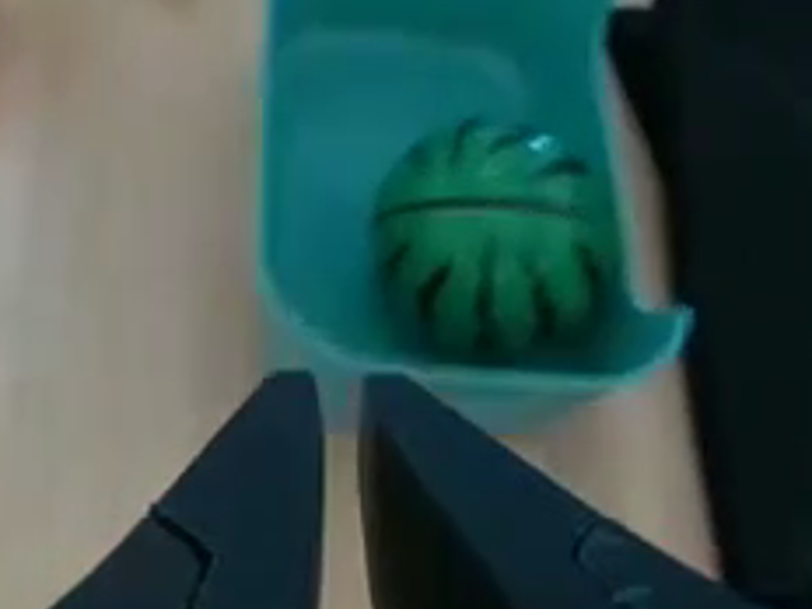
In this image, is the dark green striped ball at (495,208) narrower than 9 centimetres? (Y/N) Y
